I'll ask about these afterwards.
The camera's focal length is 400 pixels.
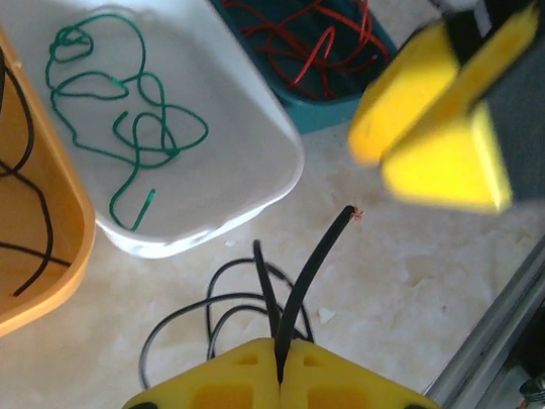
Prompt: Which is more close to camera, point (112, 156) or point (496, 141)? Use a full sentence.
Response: Comparing how far point (112, 156) and point (496, 141) are from the camera, the nearer is point (496, 141).

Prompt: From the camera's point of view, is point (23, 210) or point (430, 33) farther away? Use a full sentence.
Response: Given point (430, 33) and point (23, 210), the farther one from the lens is point (23, 210).

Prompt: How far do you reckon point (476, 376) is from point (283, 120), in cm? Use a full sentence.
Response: Point (283, 120) lies at a distance from point (476, 376) of about 27.4 cm.

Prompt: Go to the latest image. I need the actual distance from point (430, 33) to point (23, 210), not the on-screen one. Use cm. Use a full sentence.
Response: As the crow flies, point (430, 33) to point (23, 210) is 27.8 cm.

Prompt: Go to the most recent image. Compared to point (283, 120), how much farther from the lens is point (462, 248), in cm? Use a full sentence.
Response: Depth-wise, point (462, 248) exceeds point (283, 120) by 8.3 cm.

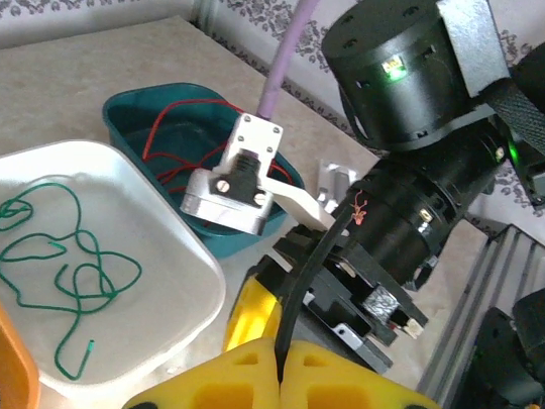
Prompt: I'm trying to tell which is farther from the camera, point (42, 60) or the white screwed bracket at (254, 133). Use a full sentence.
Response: Of point (42, 60) and the white screwed bracket at (254, 133), the one with the larger depth is point (42, 60).

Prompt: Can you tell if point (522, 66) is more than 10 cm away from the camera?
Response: yes

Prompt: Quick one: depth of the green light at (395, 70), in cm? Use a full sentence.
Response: The image puts the green light at (395, 70) at a depth of 16.7 cm.

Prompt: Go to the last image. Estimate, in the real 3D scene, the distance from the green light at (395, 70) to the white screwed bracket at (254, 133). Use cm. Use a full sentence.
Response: The white screwed bracket at (254, 133) lies at a distance from the green light at (395, 70) of about 6.5 cm.

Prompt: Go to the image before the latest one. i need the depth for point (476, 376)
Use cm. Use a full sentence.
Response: Seen from the camera, point (476, 376) lies at a depth of 33.5 cm.

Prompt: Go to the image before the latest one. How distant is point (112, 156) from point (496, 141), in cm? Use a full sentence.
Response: distance from point (496, 141) to point (112, 156) is roughly 28.6 cm

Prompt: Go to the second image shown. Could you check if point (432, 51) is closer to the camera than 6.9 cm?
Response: no

